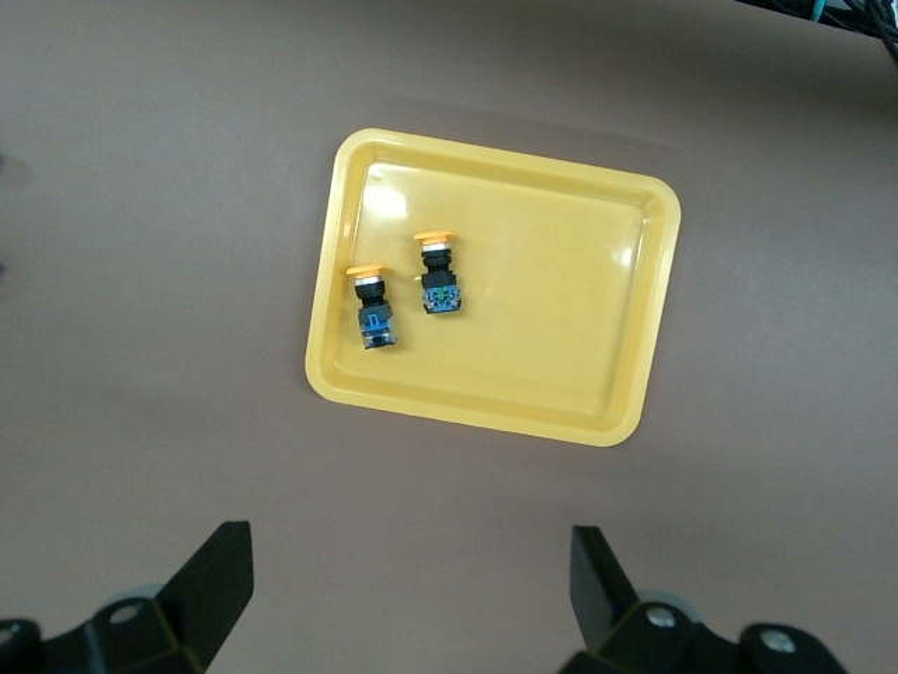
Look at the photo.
Distance between end-effector fingertips and the yellow tray at pixel (563, 245)? [cm]
42.9 centimetres
